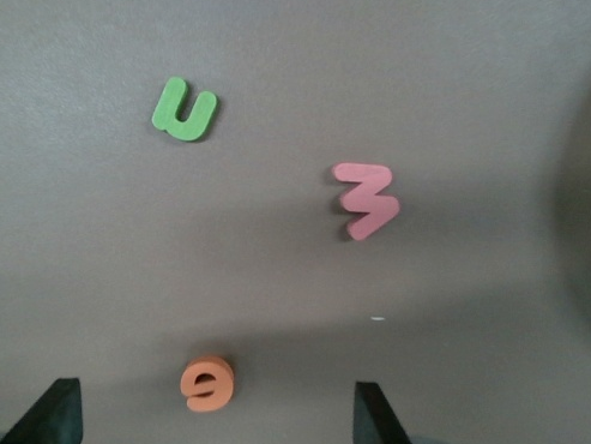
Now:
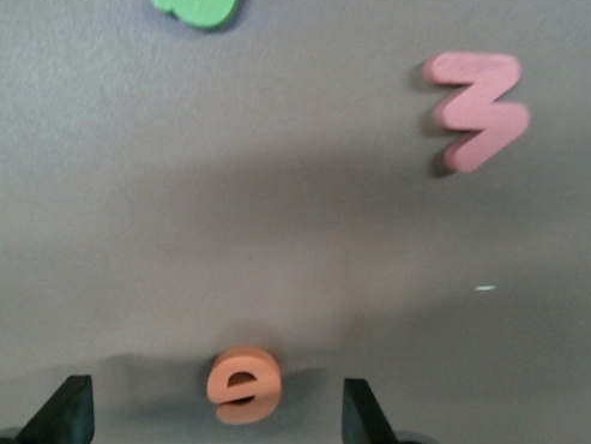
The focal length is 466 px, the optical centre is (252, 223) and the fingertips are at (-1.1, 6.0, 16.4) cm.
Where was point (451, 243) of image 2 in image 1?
[352, 286]
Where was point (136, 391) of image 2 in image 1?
[130, 385]
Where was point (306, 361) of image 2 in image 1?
[251, 366]
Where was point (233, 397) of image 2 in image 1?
[199, 392]
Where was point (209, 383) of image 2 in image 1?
[181, 381]
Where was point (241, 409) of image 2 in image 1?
[204, 400]
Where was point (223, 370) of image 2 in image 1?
[192, 372]
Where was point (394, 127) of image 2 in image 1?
[312, 208]
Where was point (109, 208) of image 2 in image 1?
[117, 255]
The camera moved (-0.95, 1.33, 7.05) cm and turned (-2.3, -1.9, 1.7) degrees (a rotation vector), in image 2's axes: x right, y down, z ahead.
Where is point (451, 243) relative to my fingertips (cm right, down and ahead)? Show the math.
In image 1: (352, 286)
Lens distortion: small
With the camera's turn undone = (352, 286) rotated by (2.3, 1.9, -1.7) degrees = (369, 264)
Disparity in x = 369 - 451 = -82 px
Pixels from centre = 369 - 252 = 117 px
Depth = (focal length * move right - pixels from centre * move ahead) / disparity = (466 * (-0.95) - 117 * 7.05) / (-82) = (-442.7 - 824.85) / (-82) = -1267.55 / (-82) = 15.5 cm
Right of the camera = (x - centre x) * depth / focal length = (451 - 252) * 15.5 / 466 = 6.6 cm
Down from the camera = (y - centre y) * depth / focal length = (243 - 223) * 15.5 / 466 = 0.7 cm
Offset = (right, down, depth) - fingertips = (6.6, 0.7, 15.5) - (-1.1, 6.0, 16.4) = (7.7, -5.3, -0.9) cm
Would closing now pinch that exact spot? no
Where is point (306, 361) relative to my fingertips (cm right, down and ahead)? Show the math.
In image 1: (251, 366)
Lens distortion: small
With the camera's turn undone = (251, 366) rotated by (2.3, 1.9, -1.7) degrees = (270, 346)
Disparity in x = 270 - 306 = -36 px
Pixels from centre = 270 - 252 = 18 px
Depth = (focal length * move right - pixels from centre * move ahead) / disparity = (466 * (-0.95) - 18 * 7.05) / (-36) = (-442.7 - 126.9) / (-36) = -569.6 / (-36) = 15.8 cm
Right of the camera = (x - centre x) * depth / focal length = (306 - 252) * 15.8 / 466 = 1.8 cm
Down from the camera = (y - centre y) * depth / focal length = (361 - 223) * 15.8 / 466 = 4.7 cm
Offset = (right, down, depth) - fingertips = (1.8, 4.7, 15.8) - (-1.1, 6.0, 16.4) = (2.9, -1.3, -0.6) cm
Would closing now pinch that exact spot? maybe
